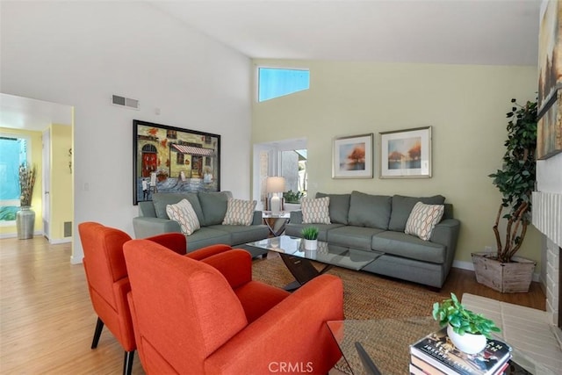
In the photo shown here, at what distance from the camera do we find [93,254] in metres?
1.53

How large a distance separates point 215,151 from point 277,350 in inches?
187

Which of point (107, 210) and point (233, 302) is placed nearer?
point (233, 302)

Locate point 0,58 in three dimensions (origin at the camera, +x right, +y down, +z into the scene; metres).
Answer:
(-3.21, -1.48, 2.93)

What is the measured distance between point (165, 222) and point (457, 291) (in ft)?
11.1

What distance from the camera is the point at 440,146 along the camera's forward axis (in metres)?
3.62

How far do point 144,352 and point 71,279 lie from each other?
256cm

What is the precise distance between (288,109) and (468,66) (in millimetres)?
3056

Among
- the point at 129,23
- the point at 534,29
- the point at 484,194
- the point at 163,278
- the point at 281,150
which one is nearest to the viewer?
the point at 163,278

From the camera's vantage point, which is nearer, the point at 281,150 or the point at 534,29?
the point at 534,29

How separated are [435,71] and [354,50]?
1179 millimetres

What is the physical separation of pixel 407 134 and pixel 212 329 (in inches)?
154

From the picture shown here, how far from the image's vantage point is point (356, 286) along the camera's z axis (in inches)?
111

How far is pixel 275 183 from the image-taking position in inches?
208

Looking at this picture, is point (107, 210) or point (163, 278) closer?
point (163, 278)

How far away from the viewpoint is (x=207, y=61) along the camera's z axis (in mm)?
5102

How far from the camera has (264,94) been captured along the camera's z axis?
5973 millimetres

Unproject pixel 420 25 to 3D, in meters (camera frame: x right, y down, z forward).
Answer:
(1.42, -1.65, 2.61)

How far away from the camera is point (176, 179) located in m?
4.61

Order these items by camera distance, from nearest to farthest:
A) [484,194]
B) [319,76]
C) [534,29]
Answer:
[534,29] → [484,194] → [319,76]

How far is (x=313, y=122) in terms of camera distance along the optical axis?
16.4 feet

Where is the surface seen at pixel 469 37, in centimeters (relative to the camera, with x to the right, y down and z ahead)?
(191, -153, 260)

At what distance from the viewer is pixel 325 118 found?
482 cm
